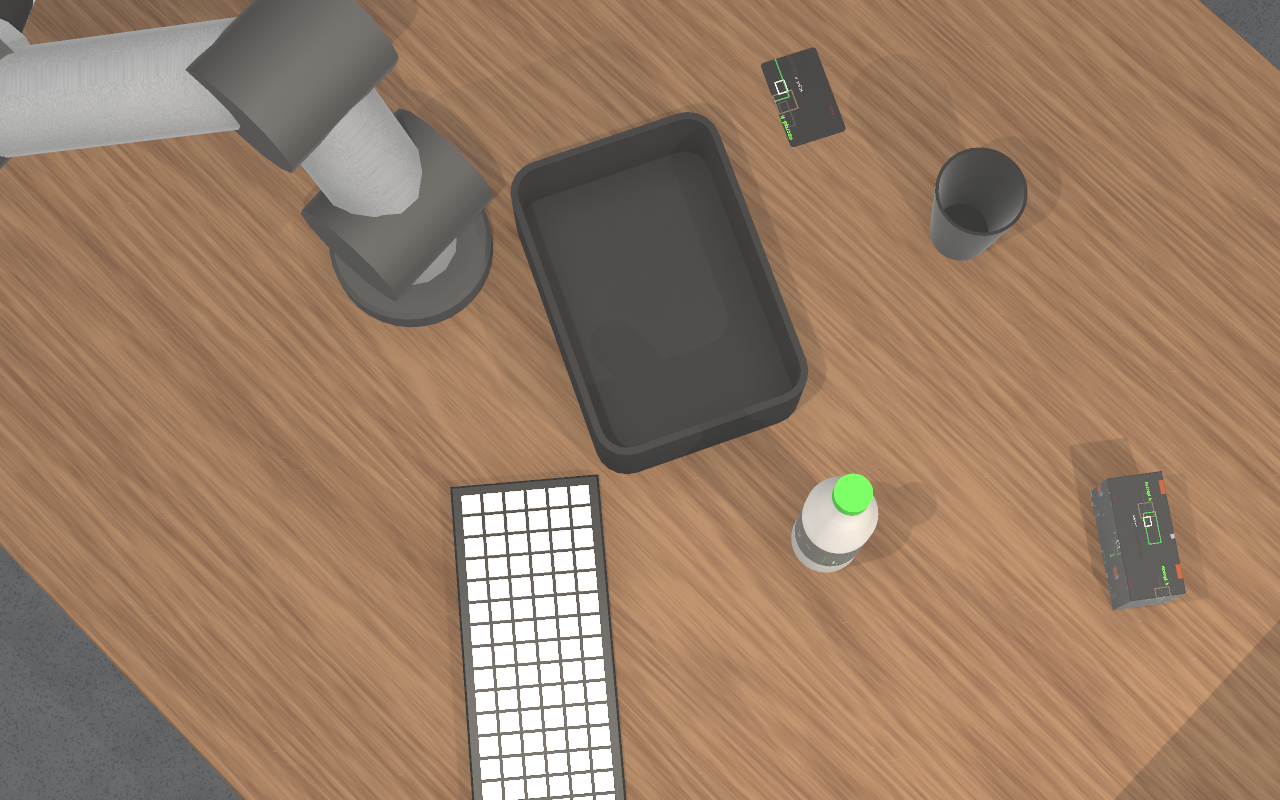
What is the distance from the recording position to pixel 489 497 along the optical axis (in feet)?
5.873

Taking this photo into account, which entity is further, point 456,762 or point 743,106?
point 743,106

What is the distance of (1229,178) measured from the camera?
1875mm

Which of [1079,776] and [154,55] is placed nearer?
[154,55]

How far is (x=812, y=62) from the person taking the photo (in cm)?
189.6

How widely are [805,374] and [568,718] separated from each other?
1.165 ft

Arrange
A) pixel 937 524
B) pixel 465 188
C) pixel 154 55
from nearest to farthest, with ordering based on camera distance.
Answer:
pixel 154 55 < pixel 465 188 < pixel 937 524

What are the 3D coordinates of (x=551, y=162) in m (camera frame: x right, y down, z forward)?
(-0.077, -0.206, 1.782)

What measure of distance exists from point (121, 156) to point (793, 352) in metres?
0.641

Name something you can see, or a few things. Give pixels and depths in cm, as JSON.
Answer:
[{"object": "keyboard", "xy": [537, 641], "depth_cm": 176.6}, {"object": "bottle", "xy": [835, 523], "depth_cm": 162.8}]

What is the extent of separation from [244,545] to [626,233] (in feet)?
1.437

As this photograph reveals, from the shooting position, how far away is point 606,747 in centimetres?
174.7

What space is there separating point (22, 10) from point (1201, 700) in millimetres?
1153

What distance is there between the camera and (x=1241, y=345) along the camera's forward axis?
6.040 feet

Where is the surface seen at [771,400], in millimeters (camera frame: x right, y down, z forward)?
(111, 0, 1737)

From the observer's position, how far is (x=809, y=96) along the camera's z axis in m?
1.889

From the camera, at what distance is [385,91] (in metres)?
1.889

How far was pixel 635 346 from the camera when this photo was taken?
183.5 centimetres
